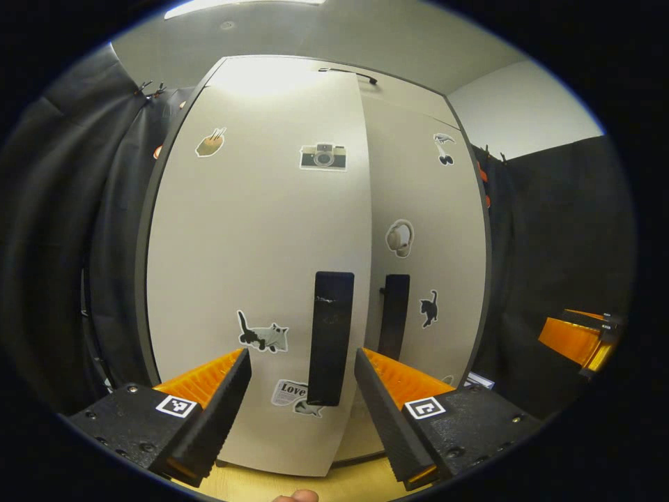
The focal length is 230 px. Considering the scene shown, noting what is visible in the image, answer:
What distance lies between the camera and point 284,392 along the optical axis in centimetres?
16.4

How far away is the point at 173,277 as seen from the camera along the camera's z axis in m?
0.172

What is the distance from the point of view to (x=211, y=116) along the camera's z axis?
0.193m

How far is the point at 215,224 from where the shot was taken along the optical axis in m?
0.181

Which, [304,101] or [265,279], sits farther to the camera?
[304,101]

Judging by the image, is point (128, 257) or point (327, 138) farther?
point (128, 257)

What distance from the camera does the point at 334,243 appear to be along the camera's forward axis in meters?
0.186

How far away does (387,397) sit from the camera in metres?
0.082

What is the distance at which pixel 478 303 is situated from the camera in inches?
11.62

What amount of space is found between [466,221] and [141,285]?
446mm

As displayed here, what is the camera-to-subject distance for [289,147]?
0.194 metres

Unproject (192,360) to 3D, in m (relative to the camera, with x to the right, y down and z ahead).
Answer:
(-0.136, 0.124, 0.163)

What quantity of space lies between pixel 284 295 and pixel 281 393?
11.0cm

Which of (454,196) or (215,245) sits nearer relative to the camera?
(215,245)

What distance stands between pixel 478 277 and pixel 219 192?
0.373 m

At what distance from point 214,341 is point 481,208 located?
426 mm

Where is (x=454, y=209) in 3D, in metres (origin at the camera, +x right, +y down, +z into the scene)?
(0.184, -0.071, 0.301)

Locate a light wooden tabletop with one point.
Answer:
(291,484)
